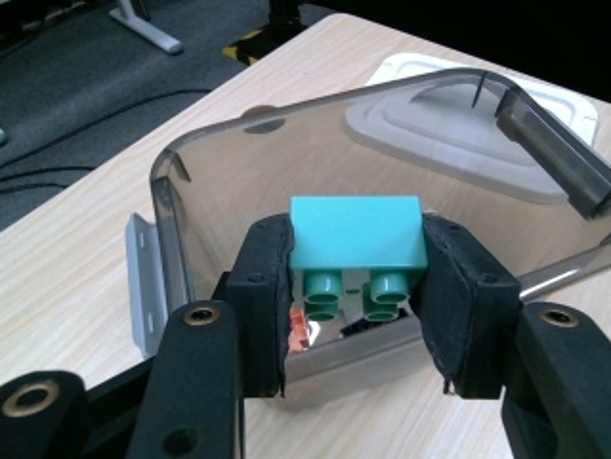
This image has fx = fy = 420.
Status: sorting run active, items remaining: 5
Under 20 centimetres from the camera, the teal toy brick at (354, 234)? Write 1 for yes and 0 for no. 1
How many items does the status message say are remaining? The status message says 5 items are remaining.
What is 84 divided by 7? It is 12
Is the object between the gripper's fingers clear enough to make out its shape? Yes, its shape is clear enough to make out.
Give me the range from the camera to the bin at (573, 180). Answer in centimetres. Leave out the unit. 24
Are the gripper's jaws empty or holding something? They are holding something.
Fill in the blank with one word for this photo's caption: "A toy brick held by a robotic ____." Gripper
